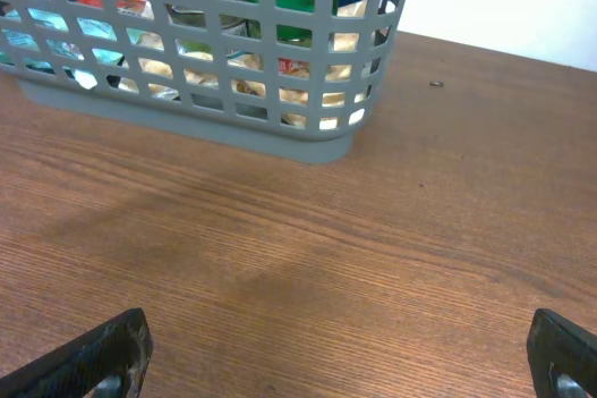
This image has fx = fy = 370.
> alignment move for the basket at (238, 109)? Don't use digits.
ninety millimetres to the left, six millimetres up
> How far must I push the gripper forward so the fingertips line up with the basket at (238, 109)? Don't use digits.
two hundred forty-one millimetres
